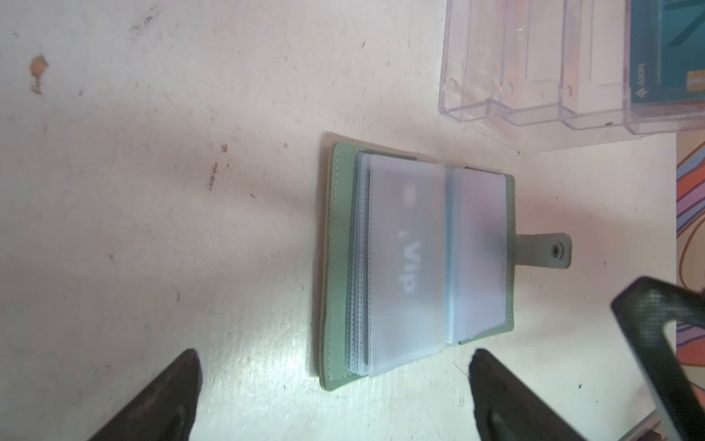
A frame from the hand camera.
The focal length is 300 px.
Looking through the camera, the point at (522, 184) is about 247 mm away.
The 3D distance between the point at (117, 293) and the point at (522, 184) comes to 264 mm.
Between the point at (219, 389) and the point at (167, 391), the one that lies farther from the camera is the point at (219, 389).
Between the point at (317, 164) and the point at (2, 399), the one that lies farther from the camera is the point at (317, 164).
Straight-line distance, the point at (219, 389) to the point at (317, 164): 94 mm.
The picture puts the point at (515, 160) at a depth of 240 mm.
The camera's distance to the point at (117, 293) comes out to 98 mm.
